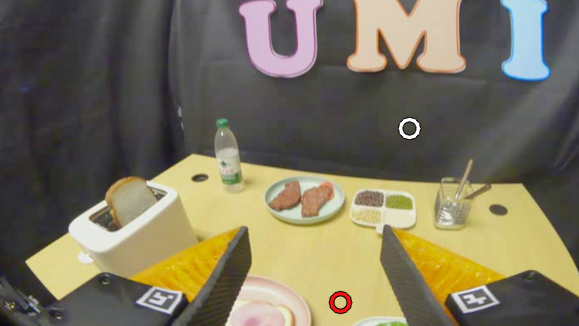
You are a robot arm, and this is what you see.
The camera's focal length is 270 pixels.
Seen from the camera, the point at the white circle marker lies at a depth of 31in.
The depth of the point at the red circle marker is 16in.
